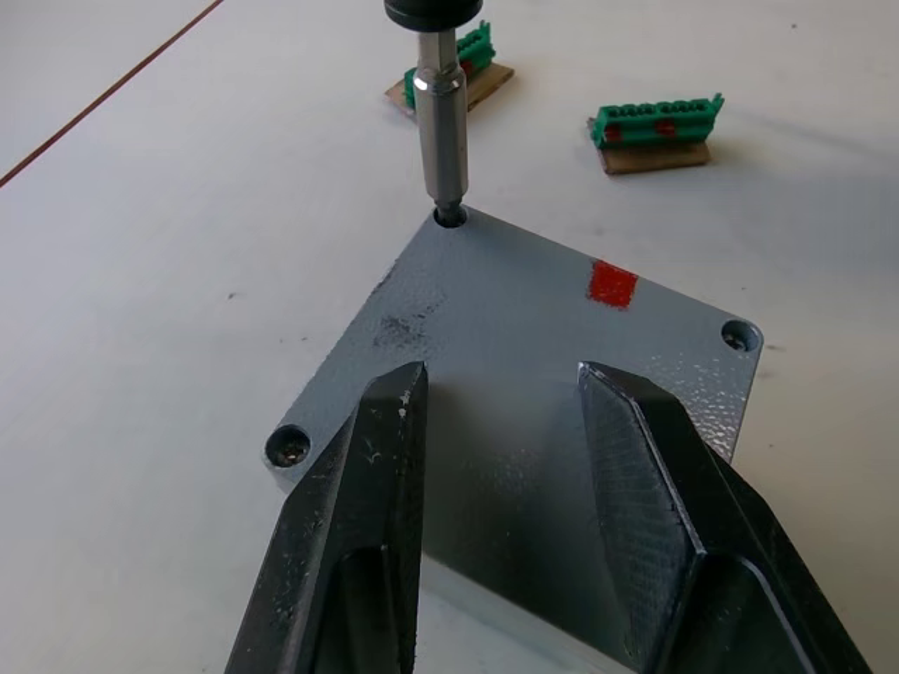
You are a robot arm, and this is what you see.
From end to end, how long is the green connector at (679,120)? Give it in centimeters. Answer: 5 centimetres.
